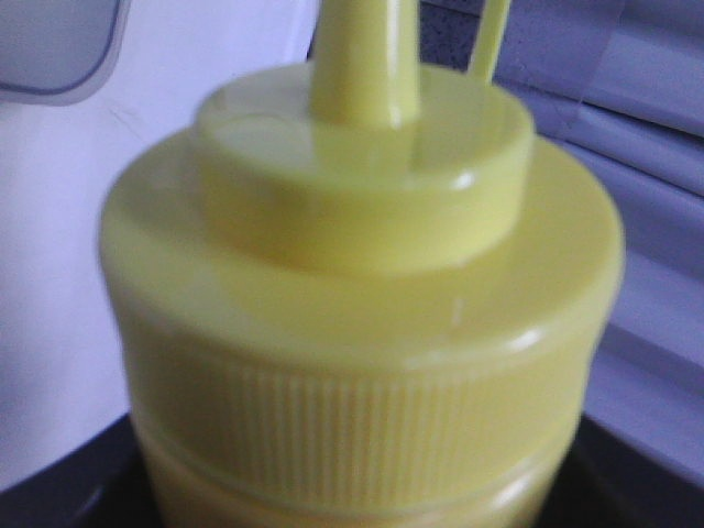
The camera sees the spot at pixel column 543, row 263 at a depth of 64 millimetres.
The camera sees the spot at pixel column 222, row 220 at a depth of 60 millimetres.
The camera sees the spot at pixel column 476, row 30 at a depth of 256 millimetres.
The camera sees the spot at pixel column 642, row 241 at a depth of 777 millimetres.
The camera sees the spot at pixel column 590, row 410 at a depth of 818 millimetres.
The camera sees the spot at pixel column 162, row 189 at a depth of 66 millimetres.
